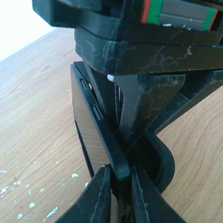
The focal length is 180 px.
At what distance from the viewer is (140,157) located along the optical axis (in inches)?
4.07

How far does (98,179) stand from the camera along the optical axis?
76mm

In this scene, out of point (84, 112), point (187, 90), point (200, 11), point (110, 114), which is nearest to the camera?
point (200, 11)

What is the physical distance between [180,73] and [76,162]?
0.150 meters

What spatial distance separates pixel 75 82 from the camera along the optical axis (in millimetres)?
150

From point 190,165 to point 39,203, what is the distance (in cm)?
13.8

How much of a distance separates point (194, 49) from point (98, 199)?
0.192 feet

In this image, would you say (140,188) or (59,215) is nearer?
(140,188)

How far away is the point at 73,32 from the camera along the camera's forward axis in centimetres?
46.0

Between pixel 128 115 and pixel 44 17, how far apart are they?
1.87 inches

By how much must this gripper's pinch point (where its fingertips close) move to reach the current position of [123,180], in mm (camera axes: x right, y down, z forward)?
(1, -3, -11)

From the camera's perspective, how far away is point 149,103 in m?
0.068

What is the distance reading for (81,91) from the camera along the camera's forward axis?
13.3 cm

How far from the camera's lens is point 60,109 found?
254mm

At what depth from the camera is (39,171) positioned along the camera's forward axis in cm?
19.1

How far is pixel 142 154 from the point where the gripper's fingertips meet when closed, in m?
0.018

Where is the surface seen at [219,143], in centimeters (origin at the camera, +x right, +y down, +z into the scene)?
(9.3, 2.7, 15.2)

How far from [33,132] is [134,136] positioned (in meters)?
0.182

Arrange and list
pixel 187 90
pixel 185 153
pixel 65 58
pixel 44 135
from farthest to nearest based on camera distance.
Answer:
1. pixel 65 58
2. pixel 44 135
3. pixel 185 153
4. pixel 187 90

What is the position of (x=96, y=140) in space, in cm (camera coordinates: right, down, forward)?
(-1.0, 1.8, 11.6)

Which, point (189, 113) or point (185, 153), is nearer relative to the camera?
point (185, 153)

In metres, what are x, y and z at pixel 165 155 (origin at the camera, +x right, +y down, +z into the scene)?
(0.027, 0.022, 0.090)

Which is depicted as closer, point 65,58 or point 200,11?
point 200,11

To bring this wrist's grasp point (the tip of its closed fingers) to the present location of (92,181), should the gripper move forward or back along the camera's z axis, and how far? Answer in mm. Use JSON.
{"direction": "back", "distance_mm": 20}

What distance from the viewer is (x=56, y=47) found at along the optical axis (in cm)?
42.0

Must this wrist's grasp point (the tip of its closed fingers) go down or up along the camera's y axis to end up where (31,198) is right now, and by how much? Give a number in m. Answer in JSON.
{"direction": "down", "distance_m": 0.047}

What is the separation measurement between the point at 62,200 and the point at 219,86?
153 mm
